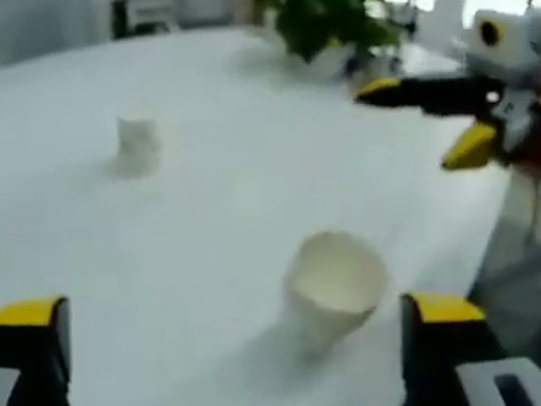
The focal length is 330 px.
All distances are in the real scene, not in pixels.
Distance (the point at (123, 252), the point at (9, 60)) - 93.4 cm
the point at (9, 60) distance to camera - 72.8 cm
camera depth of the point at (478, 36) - 22.4 cm
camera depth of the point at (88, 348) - 23.7 cm
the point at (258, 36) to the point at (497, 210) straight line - 108.6 cm
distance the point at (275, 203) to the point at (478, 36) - 31.4 cm
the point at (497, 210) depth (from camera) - 49.2 cm
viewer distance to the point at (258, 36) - 119.2 cm
